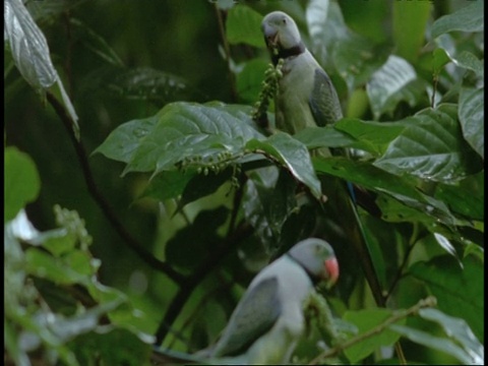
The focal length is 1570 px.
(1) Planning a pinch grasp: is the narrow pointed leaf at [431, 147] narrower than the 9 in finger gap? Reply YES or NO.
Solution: YES
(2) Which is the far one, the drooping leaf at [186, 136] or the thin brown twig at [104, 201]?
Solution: The thin brown twig sits farther back.
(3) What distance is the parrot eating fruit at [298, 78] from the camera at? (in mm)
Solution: About 1988 mm.
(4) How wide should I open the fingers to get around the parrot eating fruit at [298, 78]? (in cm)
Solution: It's about 6.0 cm across.
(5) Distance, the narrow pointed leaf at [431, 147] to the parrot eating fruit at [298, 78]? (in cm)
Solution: Straight line: 21.0 cm.
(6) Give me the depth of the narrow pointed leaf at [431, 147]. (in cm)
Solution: About 206.1 cm from the camera.
